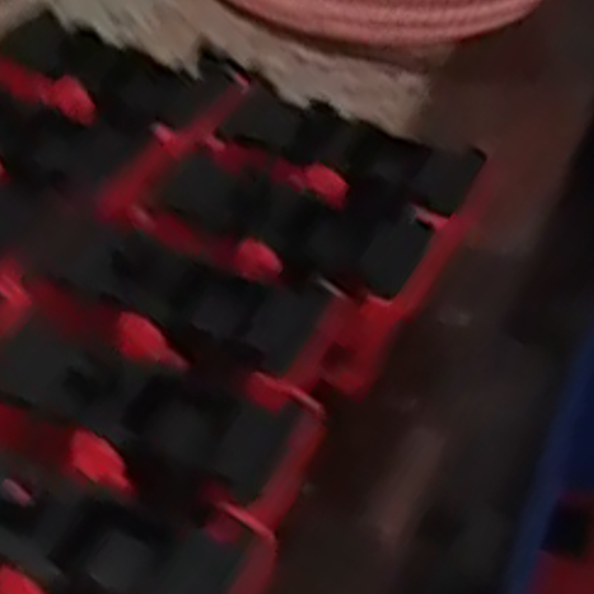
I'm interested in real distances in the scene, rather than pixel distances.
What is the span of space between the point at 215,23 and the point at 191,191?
342 mm

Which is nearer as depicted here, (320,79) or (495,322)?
(320,79)

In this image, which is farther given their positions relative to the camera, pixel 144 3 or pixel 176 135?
pixel 144 3

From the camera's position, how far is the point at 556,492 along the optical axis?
4.295 ft

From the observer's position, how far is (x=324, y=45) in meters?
1.021

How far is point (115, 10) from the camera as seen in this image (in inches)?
41.73

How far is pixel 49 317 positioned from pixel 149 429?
0.084 metres

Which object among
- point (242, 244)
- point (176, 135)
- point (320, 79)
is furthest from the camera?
point (320, 79)

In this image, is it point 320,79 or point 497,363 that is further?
point 497,363

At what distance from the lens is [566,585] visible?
129.2 cm

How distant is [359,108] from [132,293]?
434 mm

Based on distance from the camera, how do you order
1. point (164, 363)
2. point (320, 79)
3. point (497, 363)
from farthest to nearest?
point (497, 363) → point (320, 79) → point (164, 363)

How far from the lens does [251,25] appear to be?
102.2 centimetres

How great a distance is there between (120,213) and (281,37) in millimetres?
337

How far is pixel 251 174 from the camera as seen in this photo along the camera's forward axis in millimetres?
748

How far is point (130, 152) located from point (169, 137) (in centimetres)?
2.8

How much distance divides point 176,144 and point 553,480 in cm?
68.5

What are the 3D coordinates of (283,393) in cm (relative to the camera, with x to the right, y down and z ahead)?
(-0.6, 4.4, 62.5)

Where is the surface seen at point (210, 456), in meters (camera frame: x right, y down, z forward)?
(-0.038, 0.070, 0.592)

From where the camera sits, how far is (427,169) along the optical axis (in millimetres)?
772

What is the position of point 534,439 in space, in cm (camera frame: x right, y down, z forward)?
(28.4, 17.1, 167.1)

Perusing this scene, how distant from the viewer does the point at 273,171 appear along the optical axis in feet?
2.462

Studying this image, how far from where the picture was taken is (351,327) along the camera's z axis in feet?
2.225
